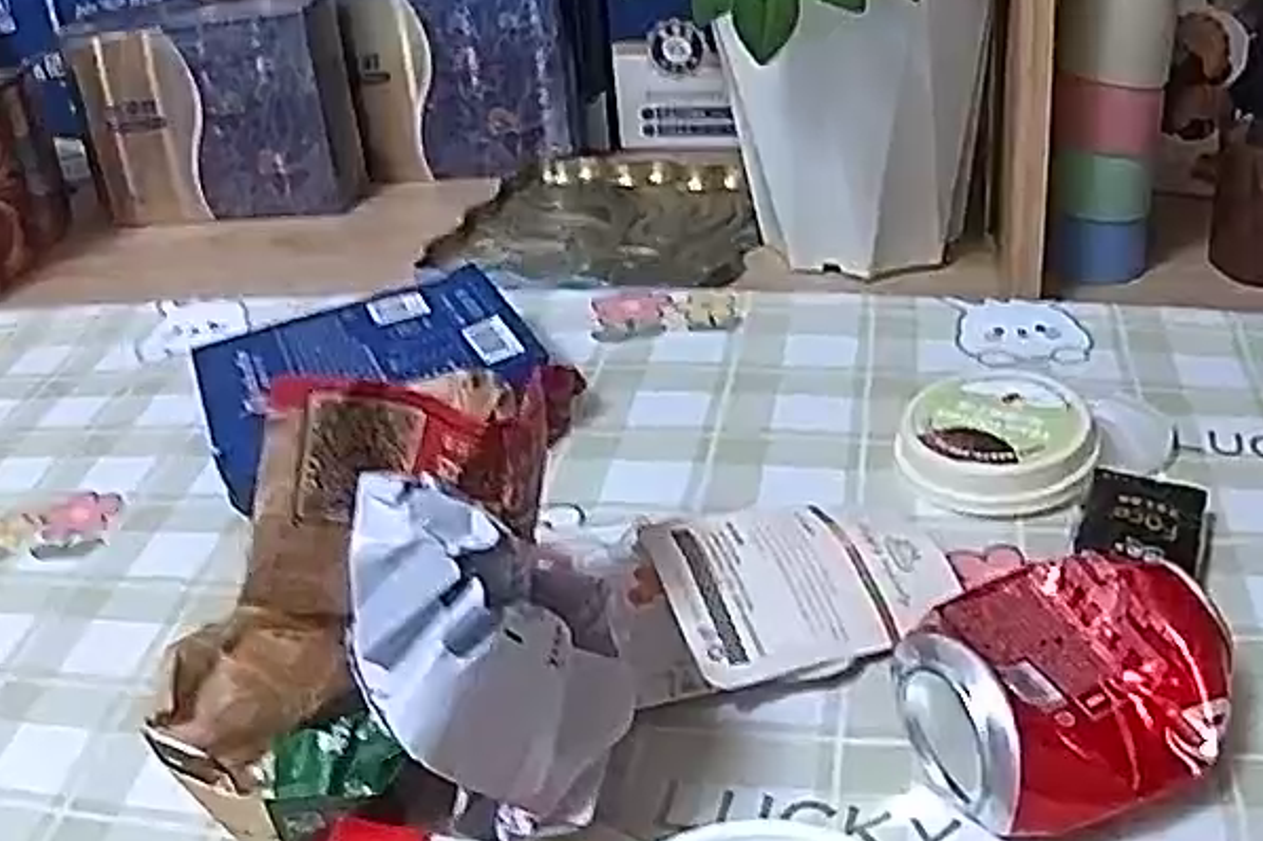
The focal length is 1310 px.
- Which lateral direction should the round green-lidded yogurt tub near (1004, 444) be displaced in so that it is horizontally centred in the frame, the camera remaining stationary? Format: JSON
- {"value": "left"}
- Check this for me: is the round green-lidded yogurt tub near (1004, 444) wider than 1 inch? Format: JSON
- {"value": true}
